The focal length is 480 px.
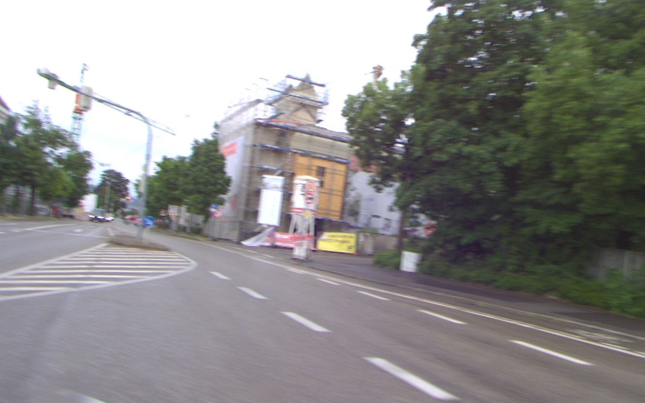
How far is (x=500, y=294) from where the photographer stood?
1845cm

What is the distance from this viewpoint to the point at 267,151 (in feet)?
160

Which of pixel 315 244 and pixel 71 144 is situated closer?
pixel 315 244

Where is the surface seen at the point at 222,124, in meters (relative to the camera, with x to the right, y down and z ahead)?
(-12.21, -8.98, 59.99)

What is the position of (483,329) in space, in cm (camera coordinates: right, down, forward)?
(341, 262, 976)

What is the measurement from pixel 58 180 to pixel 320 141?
124 ft

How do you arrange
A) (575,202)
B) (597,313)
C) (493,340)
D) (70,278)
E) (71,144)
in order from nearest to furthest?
(493,340) → (70,278) → (597,313) → (575,202) → (71,144)

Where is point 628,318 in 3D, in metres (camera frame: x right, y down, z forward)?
(9.39, 3.44, 13.88)

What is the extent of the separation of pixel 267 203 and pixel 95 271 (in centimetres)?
3284

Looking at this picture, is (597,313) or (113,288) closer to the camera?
(113,288)

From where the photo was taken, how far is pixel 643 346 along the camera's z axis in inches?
384

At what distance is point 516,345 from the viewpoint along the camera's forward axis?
328 inches

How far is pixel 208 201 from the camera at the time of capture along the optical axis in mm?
45410

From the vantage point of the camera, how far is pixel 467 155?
18.8 metres

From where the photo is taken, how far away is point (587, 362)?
764 cm

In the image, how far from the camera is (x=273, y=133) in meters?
48.7

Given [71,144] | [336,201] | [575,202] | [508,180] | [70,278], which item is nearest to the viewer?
[70,278]

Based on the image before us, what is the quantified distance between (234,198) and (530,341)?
1679 inches

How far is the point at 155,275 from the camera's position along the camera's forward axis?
11.9 meters

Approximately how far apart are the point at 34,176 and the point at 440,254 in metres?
40.9

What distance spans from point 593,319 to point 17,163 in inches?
1723

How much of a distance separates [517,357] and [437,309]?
485 cm

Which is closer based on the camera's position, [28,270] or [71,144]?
[28,270]
